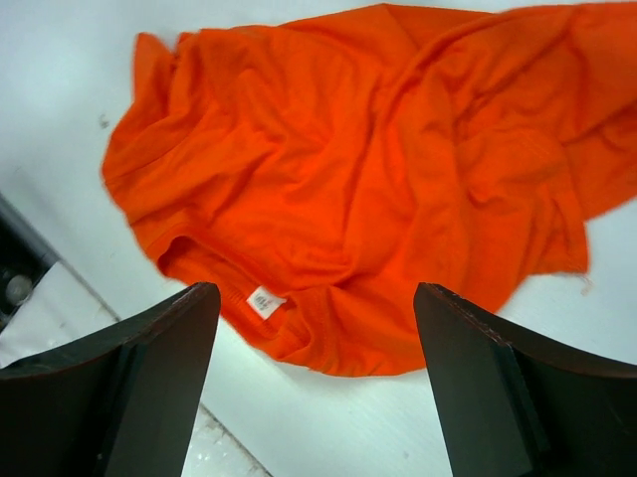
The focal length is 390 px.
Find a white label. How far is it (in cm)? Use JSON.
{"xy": [262, 300], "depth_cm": 35.8}
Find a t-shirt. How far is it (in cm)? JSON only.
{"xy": [323, 164], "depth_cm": 34.3}
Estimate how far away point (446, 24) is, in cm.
34.8
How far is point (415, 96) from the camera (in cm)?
31.4
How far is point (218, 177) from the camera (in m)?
0.360
